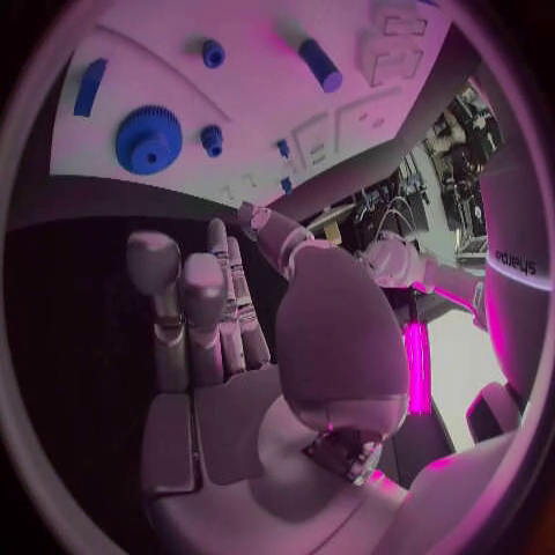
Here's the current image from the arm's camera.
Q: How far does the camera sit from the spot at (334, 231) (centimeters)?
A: 204.8
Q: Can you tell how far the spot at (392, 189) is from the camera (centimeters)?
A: 63.0
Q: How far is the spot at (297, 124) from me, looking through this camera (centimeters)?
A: 15.9
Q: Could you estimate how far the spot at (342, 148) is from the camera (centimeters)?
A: 24.0
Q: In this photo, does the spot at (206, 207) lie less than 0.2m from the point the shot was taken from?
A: No
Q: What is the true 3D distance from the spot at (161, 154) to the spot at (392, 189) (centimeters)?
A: 94.5
